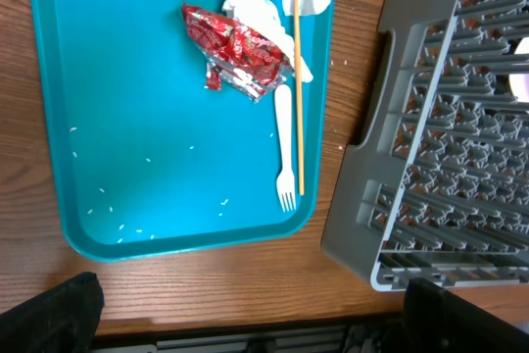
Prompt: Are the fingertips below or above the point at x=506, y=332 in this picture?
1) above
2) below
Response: 1

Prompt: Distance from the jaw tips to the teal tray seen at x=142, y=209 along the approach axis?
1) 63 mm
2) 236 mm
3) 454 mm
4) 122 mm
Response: 2

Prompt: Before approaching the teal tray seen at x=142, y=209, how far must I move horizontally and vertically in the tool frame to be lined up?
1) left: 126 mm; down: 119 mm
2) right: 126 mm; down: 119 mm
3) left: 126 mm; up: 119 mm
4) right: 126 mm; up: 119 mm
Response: 1

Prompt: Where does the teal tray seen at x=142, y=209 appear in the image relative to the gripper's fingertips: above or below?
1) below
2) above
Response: 2

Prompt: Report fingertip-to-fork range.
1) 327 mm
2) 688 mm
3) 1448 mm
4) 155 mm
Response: 1

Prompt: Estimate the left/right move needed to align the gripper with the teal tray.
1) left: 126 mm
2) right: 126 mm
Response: 1

